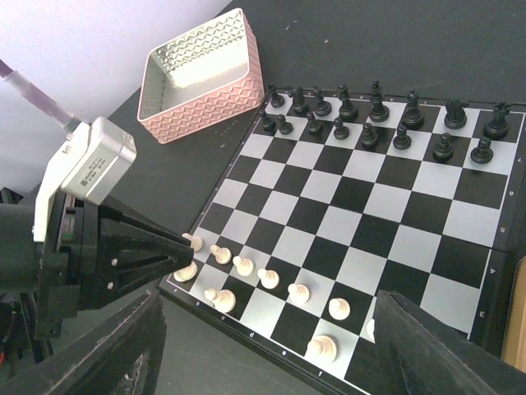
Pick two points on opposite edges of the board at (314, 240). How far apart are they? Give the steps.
Actual size ≈ 27.6 cm
Opposite edges: (190, 232), (508, 255)
Apparent size = √((508 - 190)² + (255 - 232)²) = 319 px
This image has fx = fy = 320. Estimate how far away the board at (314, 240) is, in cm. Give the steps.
Depth = focal length × actual size / apparent size = 320 × 27.6 / 319 = 27.7 cm
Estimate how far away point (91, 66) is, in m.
0.581
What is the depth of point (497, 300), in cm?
21.3
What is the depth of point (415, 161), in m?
0.283
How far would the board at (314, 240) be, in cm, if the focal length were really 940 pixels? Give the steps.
Depth = focal length × actual size / apparent size = 940 × 27.6 / 319 = 81.3 cm
